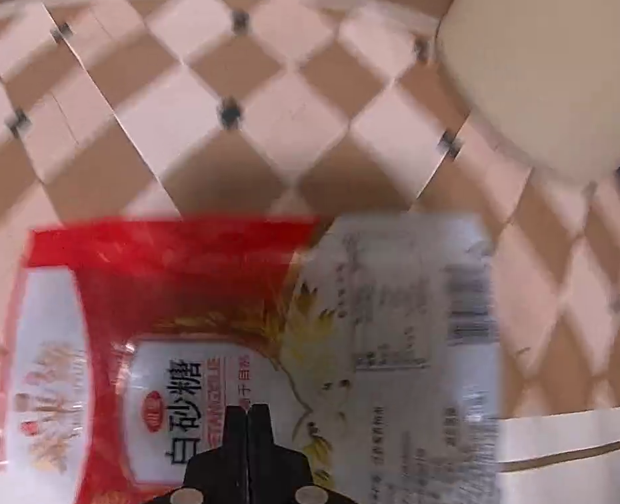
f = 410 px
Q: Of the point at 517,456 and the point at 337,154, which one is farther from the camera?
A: The point at 337,154.
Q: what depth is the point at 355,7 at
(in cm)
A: Approx. 30.7 cm.
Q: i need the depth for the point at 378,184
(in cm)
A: Approx. 23.7 cm.
